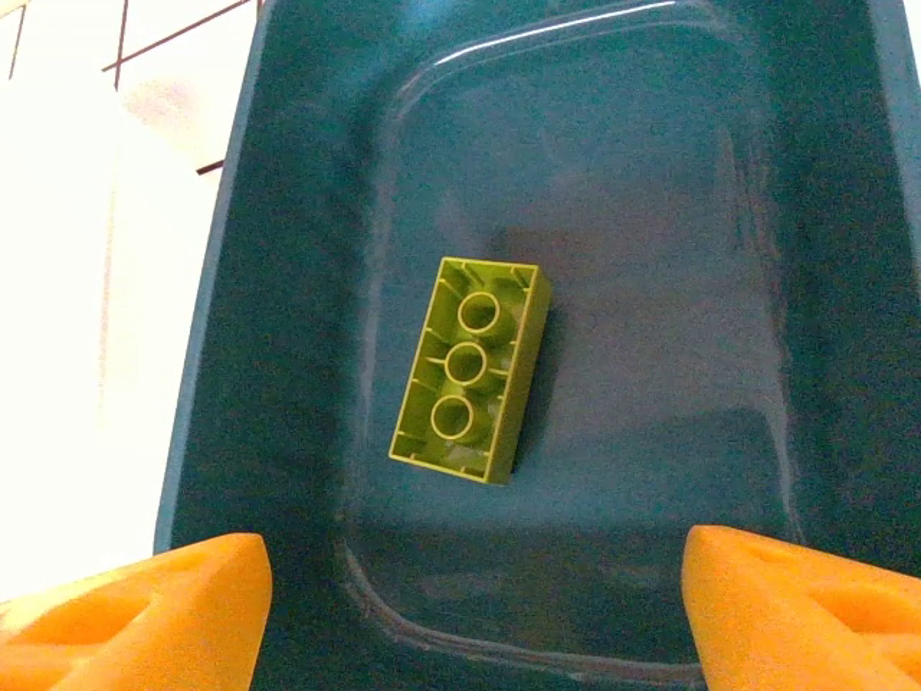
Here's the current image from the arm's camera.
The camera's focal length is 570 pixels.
<question>How far forward along the tool axis does the dark teal tray seen at column 275, row 216 sit relative to the gripper's fingertips? Give it in cm.</question>
<answer>10.8 cm</answer>
<question>Left or right: where is the dark teal tray seen at column 275, row 216 relative to the jaws?</question>
<answer>left</answer>
<question>In the wrist-mounted camera's frame, is an up or a down shift needed to point at the dark teal tray seen at column 275, row 216?</question>
<answer>up</answer>
